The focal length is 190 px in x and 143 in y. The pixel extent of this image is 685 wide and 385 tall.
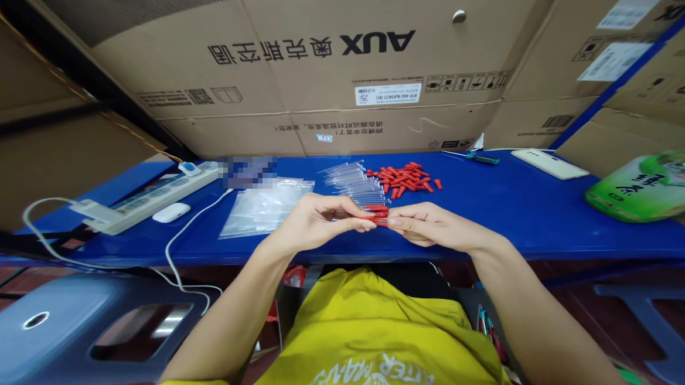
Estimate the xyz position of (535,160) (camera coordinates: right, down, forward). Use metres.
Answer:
(0.530, -0.117, 0.466)

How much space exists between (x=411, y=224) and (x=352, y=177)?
27.3 cm

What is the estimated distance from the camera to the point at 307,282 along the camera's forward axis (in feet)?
1.97

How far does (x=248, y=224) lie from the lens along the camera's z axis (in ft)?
1.27

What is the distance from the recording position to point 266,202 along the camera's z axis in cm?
42.3

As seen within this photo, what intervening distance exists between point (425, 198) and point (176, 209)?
0.56 meters

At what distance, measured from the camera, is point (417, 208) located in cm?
24.2

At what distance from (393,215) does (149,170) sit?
717mm

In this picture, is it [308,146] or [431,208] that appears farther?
[308,146]

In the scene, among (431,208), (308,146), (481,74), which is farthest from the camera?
(308,146)

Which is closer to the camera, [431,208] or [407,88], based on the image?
[431,208]

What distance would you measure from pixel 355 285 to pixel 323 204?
1.004ft

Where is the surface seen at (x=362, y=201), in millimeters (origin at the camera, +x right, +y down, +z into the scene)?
(45, 26, 407)

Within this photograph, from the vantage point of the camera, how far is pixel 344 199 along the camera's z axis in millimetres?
229

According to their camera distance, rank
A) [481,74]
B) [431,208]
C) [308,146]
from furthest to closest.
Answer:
[308,146], [481,74], [431,208]

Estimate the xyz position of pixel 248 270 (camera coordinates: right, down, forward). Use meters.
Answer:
(-0.115, 0.127, 0.245)

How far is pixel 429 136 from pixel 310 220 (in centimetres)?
47.1

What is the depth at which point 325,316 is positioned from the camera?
0.36m

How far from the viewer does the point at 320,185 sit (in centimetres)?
46.9

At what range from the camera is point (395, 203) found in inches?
15.78

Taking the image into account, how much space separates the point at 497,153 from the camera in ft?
1.69

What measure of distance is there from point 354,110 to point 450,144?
12.39 inches

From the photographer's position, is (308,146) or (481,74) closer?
(481,74)
